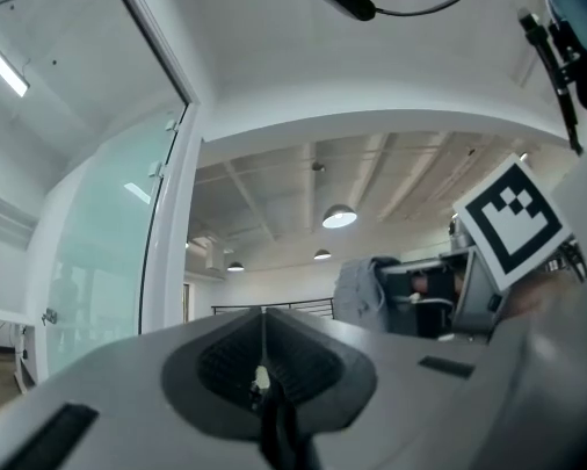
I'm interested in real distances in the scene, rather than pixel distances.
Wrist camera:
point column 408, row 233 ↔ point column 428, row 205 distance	1.17 m
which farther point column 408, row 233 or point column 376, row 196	point column 408, row 233
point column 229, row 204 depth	3.89 m
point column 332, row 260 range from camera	5.85 m
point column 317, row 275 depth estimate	5.79 m
